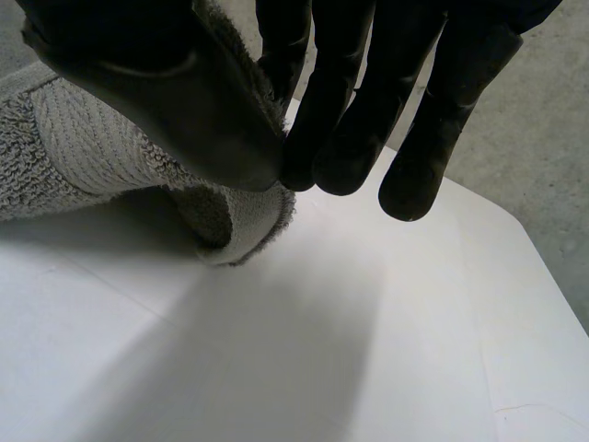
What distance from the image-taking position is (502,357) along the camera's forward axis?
0.250 metres

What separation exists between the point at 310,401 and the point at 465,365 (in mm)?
121

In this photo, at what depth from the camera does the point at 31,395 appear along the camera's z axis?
117 mm

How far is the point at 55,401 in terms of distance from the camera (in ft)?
0.391

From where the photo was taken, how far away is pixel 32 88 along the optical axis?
143 millimetres

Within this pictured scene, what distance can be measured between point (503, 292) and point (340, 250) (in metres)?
0.177

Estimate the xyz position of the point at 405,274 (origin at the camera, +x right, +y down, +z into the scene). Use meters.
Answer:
(0.089, 0.044, 0.281)

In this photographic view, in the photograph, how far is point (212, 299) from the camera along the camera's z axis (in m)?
0.182

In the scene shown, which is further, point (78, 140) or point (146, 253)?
point (146, 253)

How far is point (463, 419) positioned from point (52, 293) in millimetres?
210

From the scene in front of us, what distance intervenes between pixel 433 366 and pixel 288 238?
0.121m

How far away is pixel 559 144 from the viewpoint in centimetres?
55.4

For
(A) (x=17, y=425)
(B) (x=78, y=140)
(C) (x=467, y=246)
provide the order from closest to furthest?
(A) (x=17, y=425) < (B) (x=78, y=140) < (C) (x=467, y=246)

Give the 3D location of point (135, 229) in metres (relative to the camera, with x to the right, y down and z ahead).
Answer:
(-0.086, 0.007, 0.200)

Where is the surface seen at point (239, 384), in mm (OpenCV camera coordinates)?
(-22, 70, 152)

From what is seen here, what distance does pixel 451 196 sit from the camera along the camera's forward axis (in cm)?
52.6

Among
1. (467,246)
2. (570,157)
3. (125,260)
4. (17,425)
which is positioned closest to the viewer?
(17,425)

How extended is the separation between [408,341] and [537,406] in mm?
95

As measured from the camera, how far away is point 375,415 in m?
0.169

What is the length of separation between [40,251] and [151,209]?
0.067 metres

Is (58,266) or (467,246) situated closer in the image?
(58,266)

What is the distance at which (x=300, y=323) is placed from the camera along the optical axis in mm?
195
